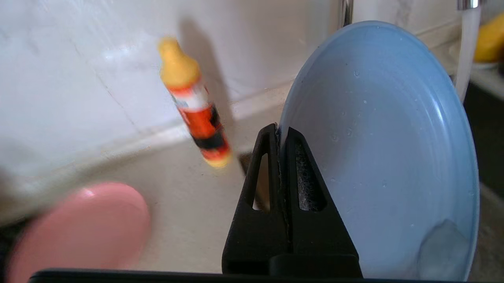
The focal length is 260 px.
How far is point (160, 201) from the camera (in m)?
0.465
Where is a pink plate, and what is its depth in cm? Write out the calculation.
Location: (78, 228)
Opposite edges: (19, 240), (150, 219)
Span in the image = √((150 − 19)² + (240 − 219)²) = 133 px
Actual span ≈ 21.2 cm
Depth = focal length × actual span ÷ span in the image = 260 × 21.2 ÷ 133 = 41.4 cm
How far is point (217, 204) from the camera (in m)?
0.439
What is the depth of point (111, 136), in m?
0.541
